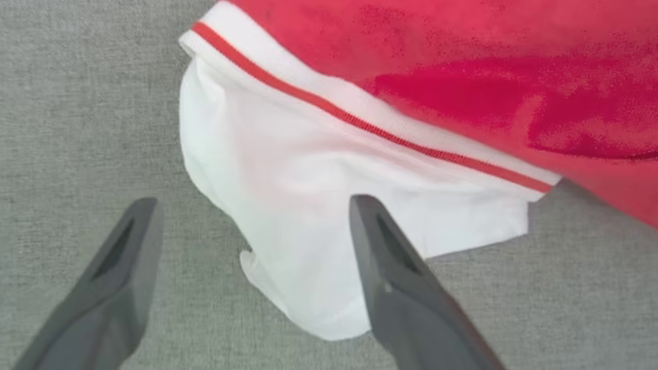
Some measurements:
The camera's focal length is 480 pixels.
Determine whether the white sleeve at (274,182) is located at a distance greater than 7 centimeters from the camera. Reply YES or NO.
YES
Measure the straight-line distance from point (74,269) to the white sleeve at (274,182).
~8.6 centimeters
Depth to point (506,176), please.
~17.0 centimeters
Let me check the distance from point (180,180) to point (83,238).
~4.1 centimeters
Estimate the camera's range to point (263,335).
~17.9 centimeters
Who's farther from the camera here, point (249,40) or point (180,180)?
point (180,180)
How much distance separates the camera from point (56,6)?
~17.0 centimeters
